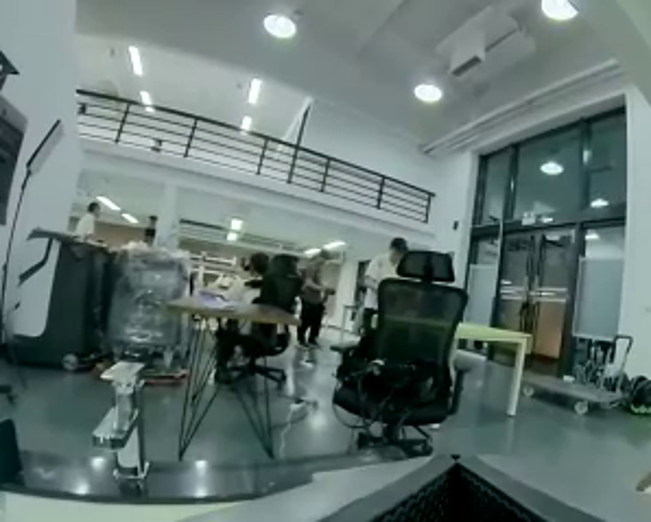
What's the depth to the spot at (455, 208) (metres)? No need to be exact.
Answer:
~6.05m
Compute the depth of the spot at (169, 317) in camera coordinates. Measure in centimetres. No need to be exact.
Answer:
~267cm
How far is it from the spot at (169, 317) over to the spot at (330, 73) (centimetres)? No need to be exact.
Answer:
~527cm
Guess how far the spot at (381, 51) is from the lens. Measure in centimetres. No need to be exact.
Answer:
~543cm
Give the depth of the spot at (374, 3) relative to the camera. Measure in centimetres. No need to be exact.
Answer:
~446cm
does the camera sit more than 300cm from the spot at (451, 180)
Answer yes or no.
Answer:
yes
